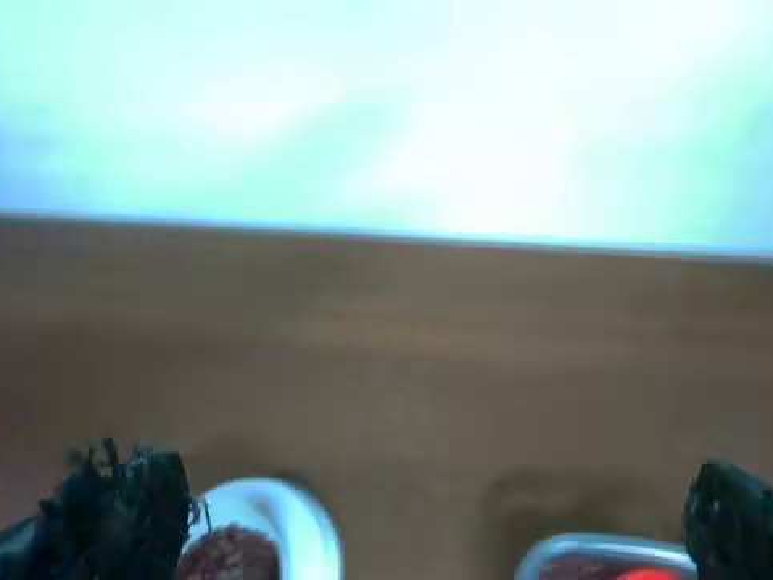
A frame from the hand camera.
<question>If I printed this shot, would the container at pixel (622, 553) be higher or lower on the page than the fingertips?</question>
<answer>lower</answer>
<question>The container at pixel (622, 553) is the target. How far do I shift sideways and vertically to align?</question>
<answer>4.8 in to the right, then 9.7 in down</answer>
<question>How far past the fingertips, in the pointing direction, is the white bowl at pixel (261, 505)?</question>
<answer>approximately 9.5 in</answer>
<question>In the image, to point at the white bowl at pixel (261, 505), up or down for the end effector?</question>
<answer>down</answer>
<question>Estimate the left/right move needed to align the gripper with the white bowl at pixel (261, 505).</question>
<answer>6.0 in to the left</answer>
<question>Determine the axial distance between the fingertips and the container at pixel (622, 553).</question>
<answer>approximately 7.2 in</answer>
